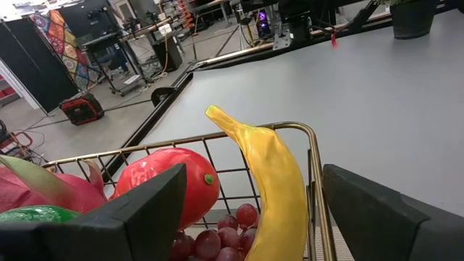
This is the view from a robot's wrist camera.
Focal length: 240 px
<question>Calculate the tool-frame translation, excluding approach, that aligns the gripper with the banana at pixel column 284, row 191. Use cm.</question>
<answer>It's 2.1 cm to the right and 3.0 cm down.</answer>
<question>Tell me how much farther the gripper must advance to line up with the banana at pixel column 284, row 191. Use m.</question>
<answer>Estimated 0.030 m.</answer>
